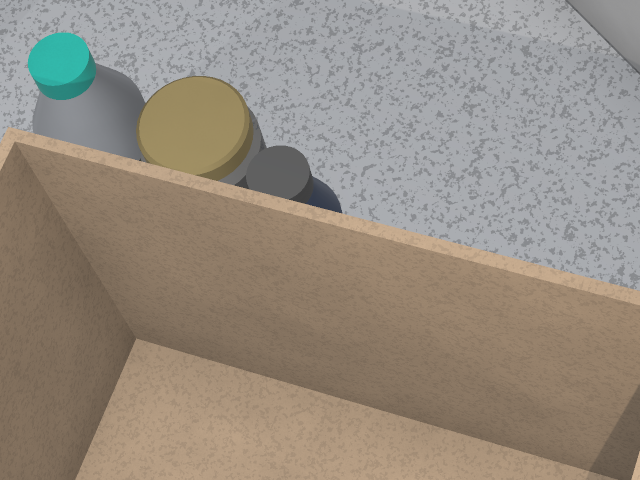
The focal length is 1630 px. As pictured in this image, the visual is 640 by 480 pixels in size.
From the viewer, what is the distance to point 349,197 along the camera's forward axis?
0.915 m

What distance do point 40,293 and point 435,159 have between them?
26.0 centimetres

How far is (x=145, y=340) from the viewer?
0.888m

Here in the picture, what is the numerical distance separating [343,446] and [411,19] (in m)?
0.268

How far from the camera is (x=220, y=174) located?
779mm

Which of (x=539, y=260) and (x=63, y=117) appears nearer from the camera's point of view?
(x=63, y=117)

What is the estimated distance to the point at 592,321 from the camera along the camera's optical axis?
25.75 inches

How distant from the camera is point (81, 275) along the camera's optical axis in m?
0.800

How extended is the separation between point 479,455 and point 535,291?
0.207 m

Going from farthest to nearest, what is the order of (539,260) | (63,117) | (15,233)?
(539,260)
(63,117)
(15,233)

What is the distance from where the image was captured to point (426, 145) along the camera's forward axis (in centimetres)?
92.3

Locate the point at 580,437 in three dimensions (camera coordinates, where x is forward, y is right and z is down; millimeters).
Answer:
(781, 125, 95)

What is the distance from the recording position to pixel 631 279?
0.868 meters

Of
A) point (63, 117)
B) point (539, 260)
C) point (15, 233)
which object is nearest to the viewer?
point (15, 233)

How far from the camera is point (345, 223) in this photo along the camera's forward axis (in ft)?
2.160

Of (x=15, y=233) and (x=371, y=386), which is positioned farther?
(x=371, y=386)

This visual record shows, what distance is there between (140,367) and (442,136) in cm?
21.4

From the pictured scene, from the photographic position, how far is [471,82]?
0.937 meters

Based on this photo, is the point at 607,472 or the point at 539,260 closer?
the point at 607,472

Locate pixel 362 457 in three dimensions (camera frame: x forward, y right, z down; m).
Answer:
(0.842, 0.022, 0.113)

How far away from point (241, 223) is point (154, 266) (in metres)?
0.099

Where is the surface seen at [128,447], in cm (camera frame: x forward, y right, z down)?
(86.3, -10.2, 11.0)

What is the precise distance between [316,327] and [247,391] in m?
0.108
